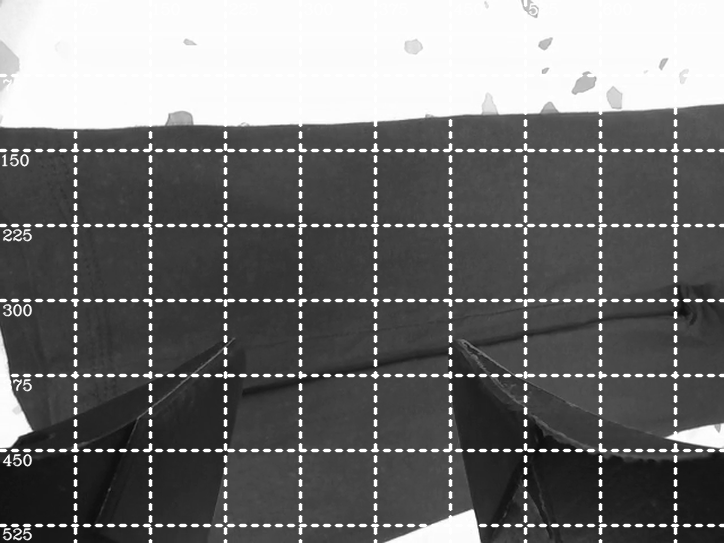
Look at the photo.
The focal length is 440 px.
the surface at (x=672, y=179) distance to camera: 28.2 cm
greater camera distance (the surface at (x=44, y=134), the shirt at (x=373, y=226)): the shirt at (x=373, y=226)
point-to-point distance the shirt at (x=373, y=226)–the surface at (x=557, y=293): 12.8 cm
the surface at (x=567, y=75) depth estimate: 24.6 cm
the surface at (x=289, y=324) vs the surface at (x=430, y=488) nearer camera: the surface at (x=289, y=324)
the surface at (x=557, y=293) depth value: 27.0 cm
